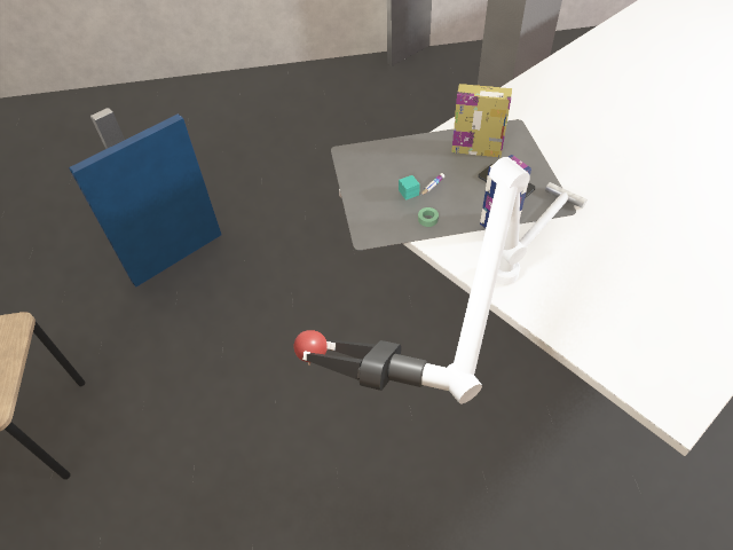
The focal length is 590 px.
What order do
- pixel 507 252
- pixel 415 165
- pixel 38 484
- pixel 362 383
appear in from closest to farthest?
pixel 362 383 < pixel 507 252 < pixel 415 165 < pixel 38 484

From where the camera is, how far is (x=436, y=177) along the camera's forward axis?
1668 mm

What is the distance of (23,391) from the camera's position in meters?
2.35

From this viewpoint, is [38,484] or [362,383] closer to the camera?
[362,383]

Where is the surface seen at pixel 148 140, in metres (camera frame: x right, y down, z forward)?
(-0.844, -0.521, 2.279)

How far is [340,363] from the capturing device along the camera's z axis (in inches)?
44.38

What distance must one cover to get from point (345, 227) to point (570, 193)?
4.684 ft

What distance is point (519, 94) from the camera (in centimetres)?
193.2

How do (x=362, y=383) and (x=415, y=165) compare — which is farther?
(x=415, y=165)

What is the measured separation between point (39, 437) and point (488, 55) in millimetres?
2484

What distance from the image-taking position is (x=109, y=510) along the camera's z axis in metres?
2.04

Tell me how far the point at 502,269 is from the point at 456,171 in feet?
1.35

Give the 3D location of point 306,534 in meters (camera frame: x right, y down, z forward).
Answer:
(-0.200, 0.865, 1.964)

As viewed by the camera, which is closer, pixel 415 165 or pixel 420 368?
pixel 420 368

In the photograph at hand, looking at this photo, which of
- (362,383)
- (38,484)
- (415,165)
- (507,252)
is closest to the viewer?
(362,383)

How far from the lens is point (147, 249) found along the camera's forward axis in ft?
8.47

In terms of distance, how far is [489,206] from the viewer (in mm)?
1488

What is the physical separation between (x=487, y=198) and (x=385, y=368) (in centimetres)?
58.8

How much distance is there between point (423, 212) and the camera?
157.4 centimetres

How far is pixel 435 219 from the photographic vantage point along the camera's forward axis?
155.5cm

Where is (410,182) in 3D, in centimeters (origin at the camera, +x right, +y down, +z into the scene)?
(12.1, -25.3, 161.4)

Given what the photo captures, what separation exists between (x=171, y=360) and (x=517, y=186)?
1748mm

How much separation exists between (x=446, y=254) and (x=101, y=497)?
1515 millimetres
